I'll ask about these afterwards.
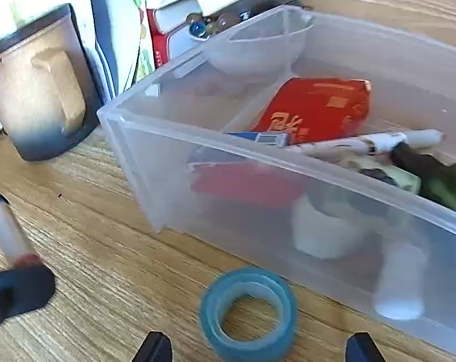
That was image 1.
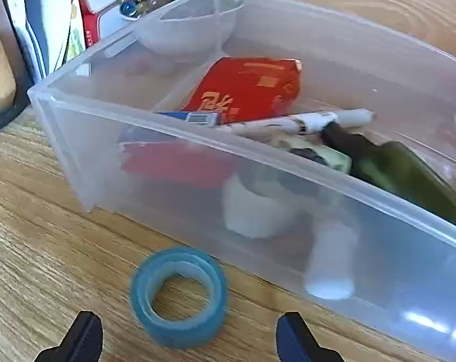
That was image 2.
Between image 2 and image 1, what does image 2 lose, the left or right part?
left
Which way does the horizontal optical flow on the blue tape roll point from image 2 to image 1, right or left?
right
